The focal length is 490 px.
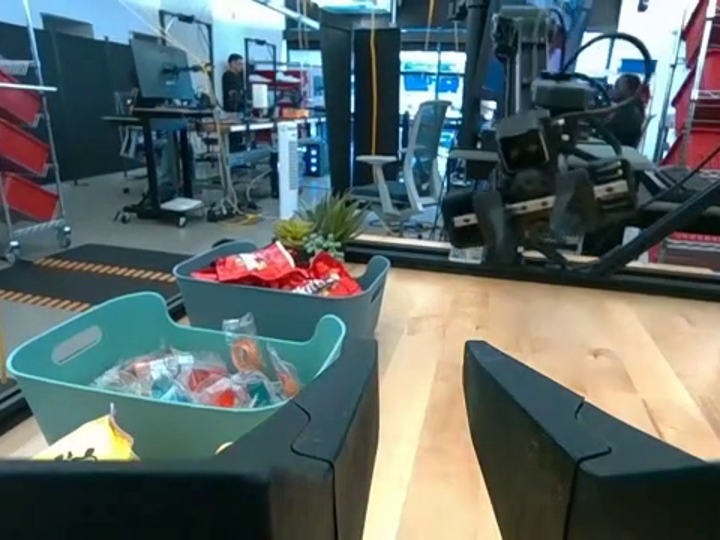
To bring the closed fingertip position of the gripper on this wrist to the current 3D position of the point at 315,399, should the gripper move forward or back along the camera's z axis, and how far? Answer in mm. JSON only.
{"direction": "back", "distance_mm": 35}

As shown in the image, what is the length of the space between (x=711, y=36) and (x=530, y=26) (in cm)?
287.5

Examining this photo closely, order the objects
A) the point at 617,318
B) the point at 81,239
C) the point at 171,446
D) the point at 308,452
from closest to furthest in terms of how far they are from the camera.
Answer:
the point at 308,452
the point at 171,446
the point at 617,318
the point at 81,239

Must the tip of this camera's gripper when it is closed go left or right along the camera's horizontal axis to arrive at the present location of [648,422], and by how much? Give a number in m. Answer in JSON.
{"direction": "right", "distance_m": 0.228}

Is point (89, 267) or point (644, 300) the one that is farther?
point (89, 267)

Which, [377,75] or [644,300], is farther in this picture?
[377,75]

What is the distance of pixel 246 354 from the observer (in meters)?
0.402

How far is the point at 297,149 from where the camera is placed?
4.156 meters

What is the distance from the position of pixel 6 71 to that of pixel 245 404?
387.3cm

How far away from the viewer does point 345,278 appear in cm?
49.1

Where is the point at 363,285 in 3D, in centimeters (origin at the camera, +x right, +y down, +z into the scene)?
(0.5, 1.8, 55.8)

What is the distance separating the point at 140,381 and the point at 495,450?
29.5cm

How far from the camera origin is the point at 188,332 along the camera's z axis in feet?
1.394

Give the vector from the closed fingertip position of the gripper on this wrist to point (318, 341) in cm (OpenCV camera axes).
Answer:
(-4.9, 3.7, 28.6)

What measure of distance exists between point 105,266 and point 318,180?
2007 mm

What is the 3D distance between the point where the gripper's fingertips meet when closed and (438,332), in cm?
45.1

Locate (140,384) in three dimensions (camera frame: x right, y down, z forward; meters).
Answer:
(-0.142, 0.075, 0.322)

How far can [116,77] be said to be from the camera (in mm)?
4283

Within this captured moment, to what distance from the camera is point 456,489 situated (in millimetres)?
322

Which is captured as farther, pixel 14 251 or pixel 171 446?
pixel 14 251

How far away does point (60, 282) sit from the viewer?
2936 millimetres

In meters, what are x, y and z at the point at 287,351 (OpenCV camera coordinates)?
(-0.059, 0.068, 0.406)

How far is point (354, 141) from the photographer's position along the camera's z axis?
11.832 feet

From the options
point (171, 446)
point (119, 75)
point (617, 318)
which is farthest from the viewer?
point (119, 75)

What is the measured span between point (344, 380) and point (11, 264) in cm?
387.3

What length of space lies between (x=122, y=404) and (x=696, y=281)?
2.456 feet

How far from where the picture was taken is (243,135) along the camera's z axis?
4555mm
